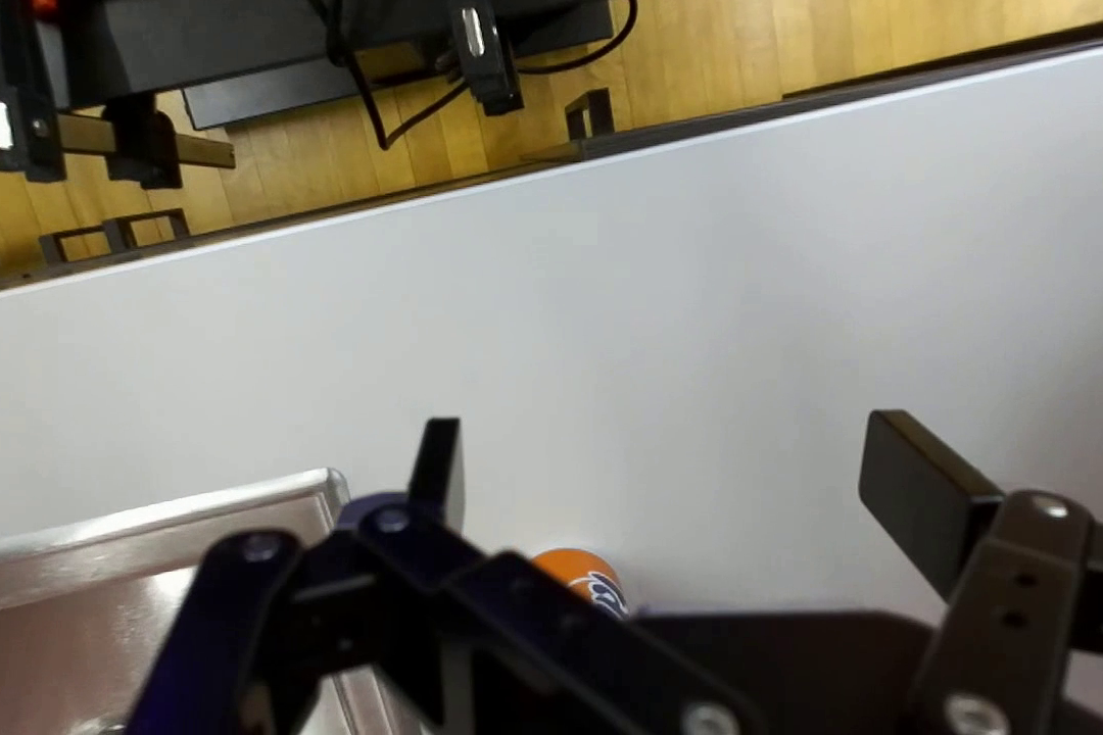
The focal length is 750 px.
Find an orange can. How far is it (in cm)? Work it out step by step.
Position in the image: (581, 570)
Edges: (551, 550), (624, 600)
Size in the image = √((624 − 551)² + (600 − 550)²) = 88 px
Physical size ≈ 4.1 cm
Distance from the camera = focal length × physical size ÷ size in the image = 750 × 4.1 ÷ 88 = 34.9 cm
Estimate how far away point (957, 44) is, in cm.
113.8
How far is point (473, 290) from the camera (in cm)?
33.3
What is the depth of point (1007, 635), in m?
0.08
